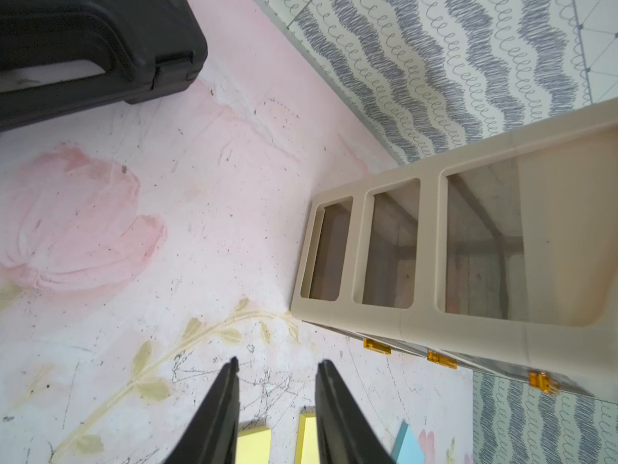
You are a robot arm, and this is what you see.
<question>Estimate the sideways and vertical offset of the yellow sticky note at pixel x=253, y=440 from the gripper's line of sight.</question>
<answer>2.4 cm left and 20.5 cm down should do it.</answer>
<question>The black case at pixel x=143, y=40: how do the jaws need to move on all three axes to get there?</question>
<answer>9.6 cm left, 11.6 cm up and 16.4 cm forward to reach the black case at pixel x=143, y=40.</answer>
<question>How far is the yellow sticky note at pixel x=253, y=440 beyond where the jaws currently end, along the gripper axis?</question>
<answer>I'd say 8.1 cm.</answer>
